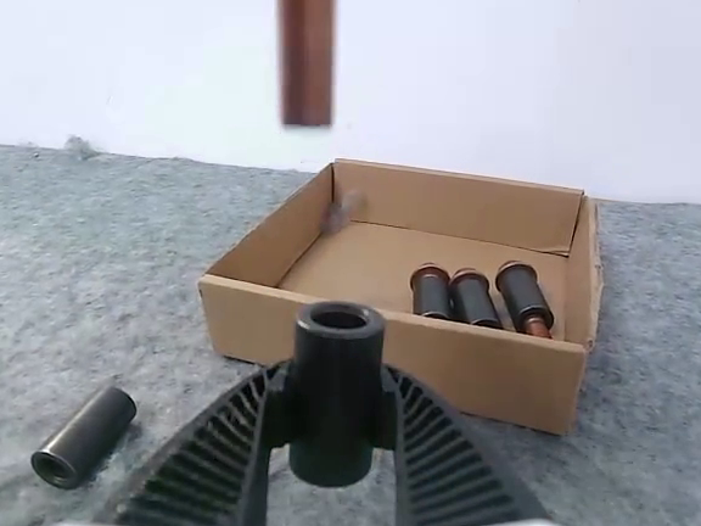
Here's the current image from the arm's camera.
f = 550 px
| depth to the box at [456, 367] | 0.21m |
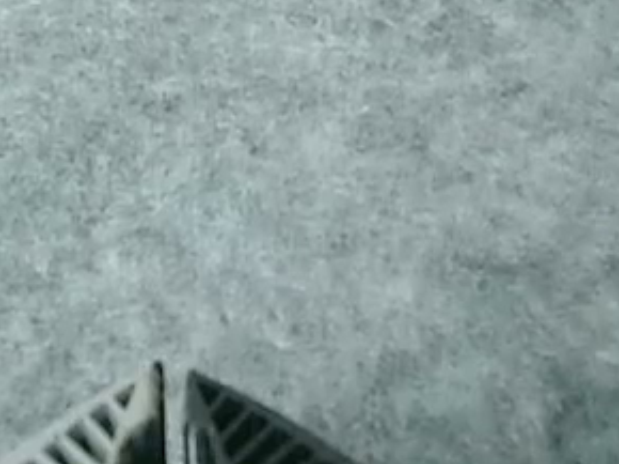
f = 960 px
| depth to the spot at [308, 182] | 0.21m |
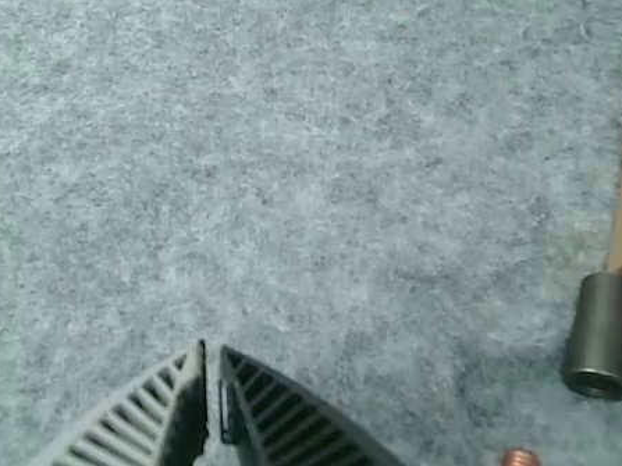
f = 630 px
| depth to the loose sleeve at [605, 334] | 0.18m |
